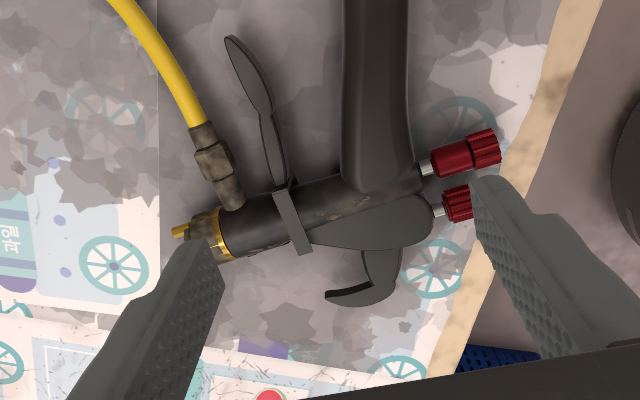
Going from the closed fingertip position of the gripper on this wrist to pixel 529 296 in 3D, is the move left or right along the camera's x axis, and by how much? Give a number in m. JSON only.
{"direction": "right", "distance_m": 0.037}

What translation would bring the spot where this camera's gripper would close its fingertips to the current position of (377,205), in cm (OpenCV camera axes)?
(2.2, -0.9, 8.1)

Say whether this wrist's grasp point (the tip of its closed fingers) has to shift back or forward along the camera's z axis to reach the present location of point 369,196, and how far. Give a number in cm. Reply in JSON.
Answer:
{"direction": "forward", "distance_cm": 7.7}

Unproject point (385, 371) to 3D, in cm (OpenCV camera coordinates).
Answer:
(4.4, 11.4, 31.4)

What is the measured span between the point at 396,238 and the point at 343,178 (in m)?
0.041

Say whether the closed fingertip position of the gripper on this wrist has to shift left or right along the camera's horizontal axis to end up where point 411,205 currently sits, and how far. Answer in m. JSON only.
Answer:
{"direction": "right", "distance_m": 0.039}

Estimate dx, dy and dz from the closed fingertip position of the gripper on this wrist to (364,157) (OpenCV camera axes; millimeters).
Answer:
(15, -31, 69)

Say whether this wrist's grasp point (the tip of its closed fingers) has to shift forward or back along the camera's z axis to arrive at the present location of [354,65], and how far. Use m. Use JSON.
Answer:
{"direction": "forward", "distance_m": 0.054}

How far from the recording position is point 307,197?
235 millimetres

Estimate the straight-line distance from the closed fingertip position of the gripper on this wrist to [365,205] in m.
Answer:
0.082

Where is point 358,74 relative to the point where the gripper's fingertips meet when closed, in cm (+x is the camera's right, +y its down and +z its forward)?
(1.1, -6.7, 5.5)

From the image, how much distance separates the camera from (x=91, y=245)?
280 mm

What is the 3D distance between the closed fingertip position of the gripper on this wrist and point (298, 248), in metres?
0.091

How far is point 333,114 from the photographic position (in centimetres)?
24.2

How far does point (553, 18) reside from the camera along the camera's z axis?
8.64 inches

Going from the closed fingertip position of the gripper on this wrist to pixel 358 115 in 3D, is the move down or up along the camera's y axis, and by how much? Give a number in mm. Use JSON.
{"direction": "up", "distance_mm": 50}

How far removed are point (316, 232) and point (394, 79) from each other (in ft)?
0.278

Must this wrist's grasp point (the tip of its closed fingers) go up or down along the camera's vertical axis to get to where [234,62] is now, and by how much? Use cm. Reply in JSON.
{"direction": "up", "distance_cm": 7.3}

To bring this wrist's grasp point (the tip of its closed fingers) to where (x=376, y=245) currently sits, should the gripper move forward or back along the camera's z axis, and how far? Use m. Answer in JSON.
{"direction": "forward", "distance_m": 0.091}

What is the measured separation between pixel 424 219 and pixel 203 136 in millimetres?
116
